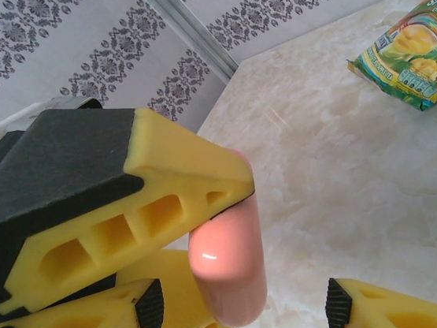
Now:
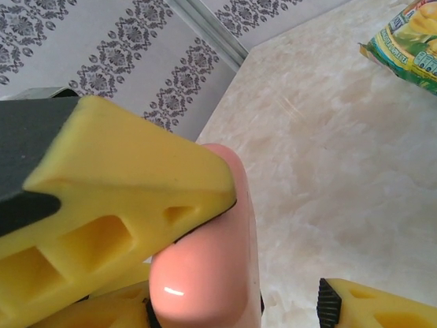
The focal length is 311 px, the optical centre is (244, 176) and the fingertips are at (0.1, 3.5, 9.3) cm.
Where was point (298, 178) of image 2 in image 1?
[290, 186]
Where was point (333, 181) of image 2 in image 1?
[323, 189]
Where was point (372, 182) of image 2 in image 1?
[361, 190]
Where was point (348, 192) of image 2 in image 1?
[338, 199]
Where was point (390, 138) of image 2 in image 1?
[377, 149]
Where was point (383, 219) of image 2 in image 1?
[371, 224]
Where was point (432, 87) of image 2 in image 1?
[415, 102]
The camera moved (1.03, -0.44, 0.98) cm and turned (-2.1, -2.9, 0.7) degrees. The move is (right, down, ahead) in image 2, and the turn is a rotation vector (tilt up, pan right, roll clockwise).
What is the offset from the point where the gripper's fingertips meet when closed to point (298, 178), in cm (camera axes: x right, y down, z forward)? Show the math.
Same point in image 1: (290, 186)
Lens distortion: small
Without the rotation = (290, 186) rotated by (2.1, 2.9, -0.7) degrees = (306, 174)
Disparity in x = 306 − 298 = 8 px, too small to triangulate
Estimated depth ≈ 33.8 cm
Right of the camera = (x − centre x) × depth / focal length = (298 − 244) × 33.8 / 311 = 5.9 cm
Down from the camera = (y − centre y) × depth / focal length = (178 − 176) × 33.8 / 311 = 0.2 cm
Offset = (right, down, depth) − fingertips = (5.9, 0.2, 33.8) − (0.1, 3.5, 9.3) = (5.8, -3.3, 24.5) cm
Between the fingers? no
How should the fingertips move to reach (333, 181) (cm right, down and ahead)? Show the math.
Same point in image 1: (323, 189)
Lens distortion: small
Without the rotation = (323, 189) rotated by (2.1, 2.9, -0.7) degrees = (340, 177)
Disparity in x = 340 − 333 = 7 px, too small to triangulate
Estimated depth ≈ 29.8 cm
Right of the camera = (x − centre x) × depth / focal length = (333 − 244) × 29.8 / 311 = 8.5 cm
Down from the camera = (y − centre y) × depth / focal length = (181 − 176) × 29.8 / 311 = 0.5 cm
Offset = (right, down, depth) − fingertips = (8.5, 0.5, 29.8) − (0.1, 3.5, 9.3) = (8.4, -3.0, 20.5) cm
Between the fingers? no
